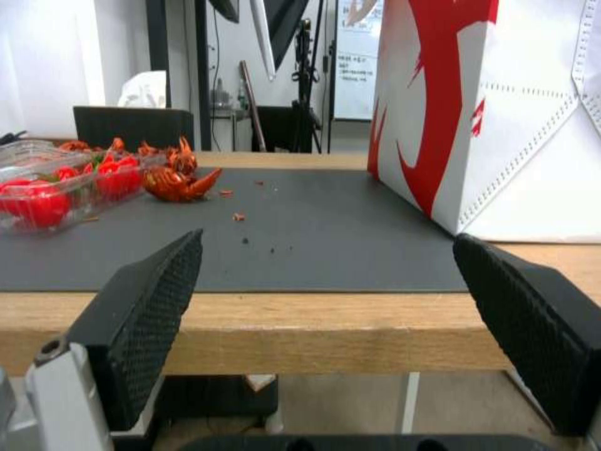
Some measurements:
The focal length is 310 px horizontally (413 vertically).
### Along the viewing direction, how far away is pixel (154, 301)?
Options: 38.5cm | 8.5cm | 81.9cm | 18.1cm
8.5cm

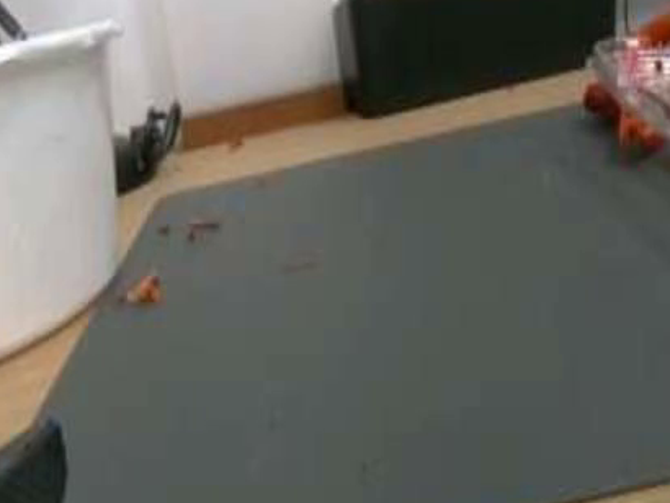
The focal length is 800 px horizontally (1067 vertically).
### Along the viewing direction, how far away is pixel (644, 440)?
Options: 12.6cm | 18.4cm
18.4cm

